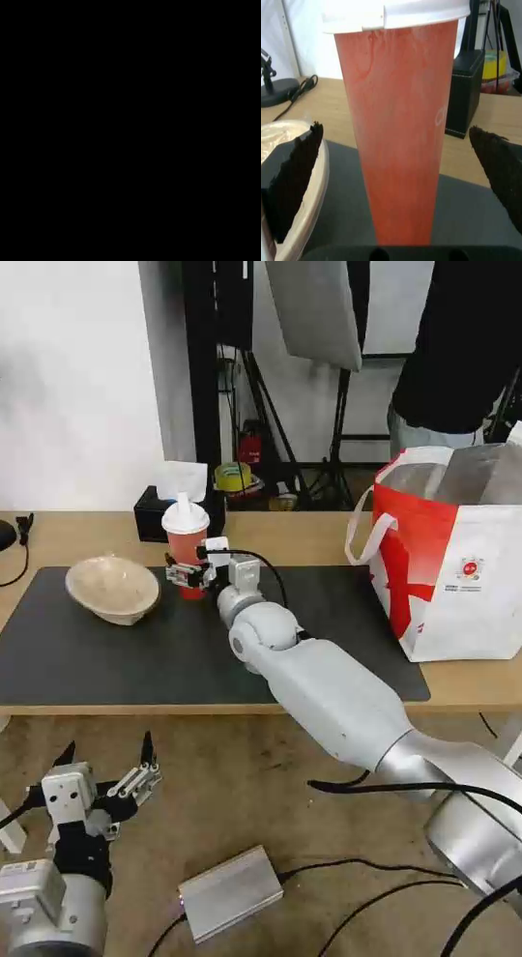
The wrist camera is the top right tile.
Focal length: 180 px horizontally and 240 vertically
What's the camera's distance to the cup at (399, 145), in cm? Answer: The depth is 10.5 cm.
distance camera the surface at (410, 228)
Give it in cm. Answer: Close to 14.1 cm.
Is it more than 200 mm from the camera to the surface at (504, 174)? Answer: nope
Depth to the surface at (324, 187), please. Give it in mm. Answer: About 164 mm.
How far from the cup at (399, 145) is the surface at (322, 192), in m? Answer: 0.095 m
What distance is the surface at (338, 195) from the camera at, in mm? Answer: It's 242 mm away.
